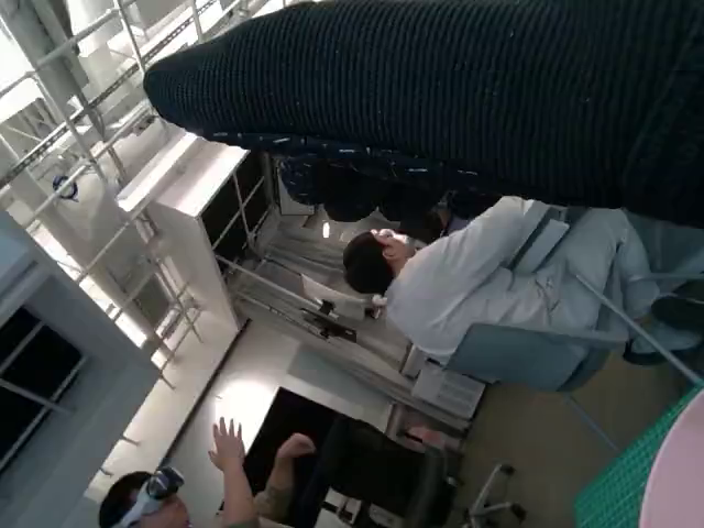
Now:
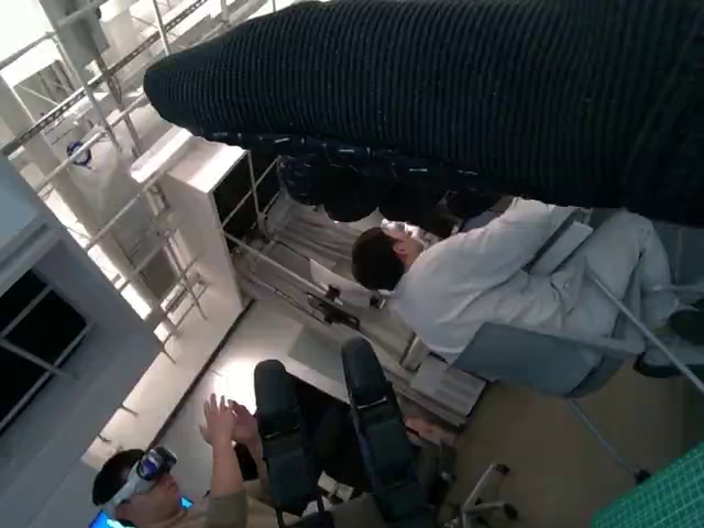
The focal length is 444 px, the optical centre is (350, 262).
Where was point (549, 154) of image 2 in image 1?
on the gripper
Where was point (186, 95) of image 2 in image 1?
on the gripper
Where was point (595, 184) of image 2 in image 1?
on the gripper
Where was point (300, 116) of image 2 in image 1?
on the gripper
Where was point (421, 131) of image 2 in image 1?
on the gripper
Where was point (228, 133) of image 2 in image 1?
on the gripper
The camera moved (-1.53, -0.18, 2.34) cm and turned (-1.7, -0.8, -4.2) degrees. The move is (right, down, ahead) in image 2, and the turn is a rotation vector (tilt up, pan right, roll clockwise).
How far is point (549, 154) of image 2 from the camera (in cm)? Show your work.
Same point in image 1: it moves with the camera, so can't triangulate
Depth: about 5.8 cm
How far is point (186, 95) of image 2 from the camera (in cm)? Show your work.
Same point in image 1: it moves with the camera, so can't triangulate
Depth: about 7.7 cm
